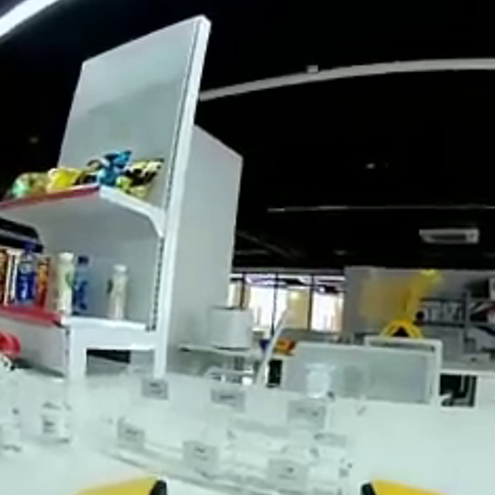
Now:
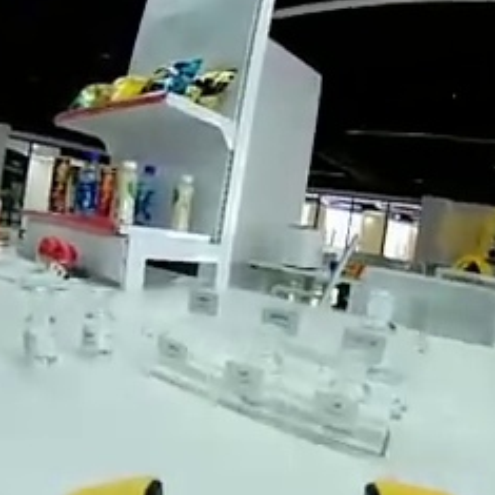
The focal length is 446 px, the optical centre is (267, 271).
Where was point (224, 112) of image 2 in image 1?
[153, 202]
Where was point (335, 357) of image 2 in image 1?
[283, 427]
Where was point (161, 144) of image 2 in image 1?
[94, 234]
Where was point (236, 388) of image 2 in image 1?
[195, 464]
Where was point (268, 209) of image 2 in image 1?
[197, 294]
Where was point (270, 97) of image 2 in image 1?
[196, 184]
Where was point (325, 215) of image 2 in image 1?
[250, 294]
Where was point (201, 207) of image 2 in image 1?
[135, 296]
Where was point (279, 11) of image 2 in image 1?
[201, 96]
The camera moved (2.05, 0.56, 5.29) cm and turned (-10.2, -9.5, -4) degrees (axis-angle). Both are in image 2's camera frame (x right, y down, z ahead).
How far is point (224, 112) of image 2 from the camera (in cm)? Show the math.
In image 1: (153, 202)
Lens distortion: too large to triangulate
Depth by eye ~ 135.4 cm
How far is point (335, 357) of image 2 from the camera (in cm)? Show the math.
In image 1: (283, 427)
Lens distortion: too large to triangulate
Depth by eye ~ 47.0 cm
